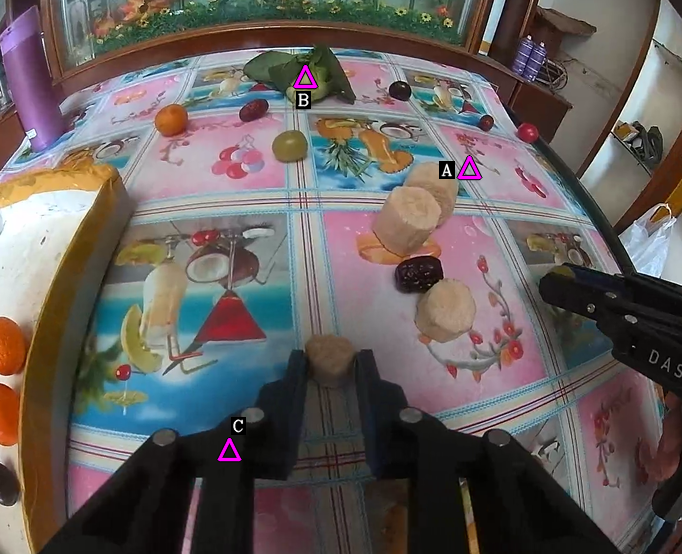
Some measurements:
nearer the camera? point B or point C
Point C
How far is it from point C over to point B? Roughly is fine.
30 cm
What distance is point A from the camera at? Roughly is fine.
24 cm
